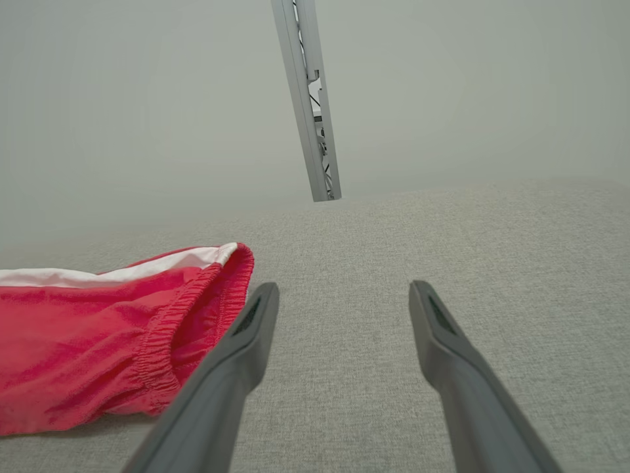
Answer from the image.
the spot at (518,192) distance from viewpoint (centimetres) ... 37.9
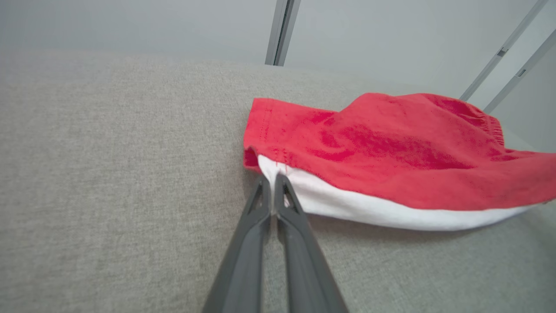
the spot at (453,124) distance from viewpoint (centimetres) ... 20.6
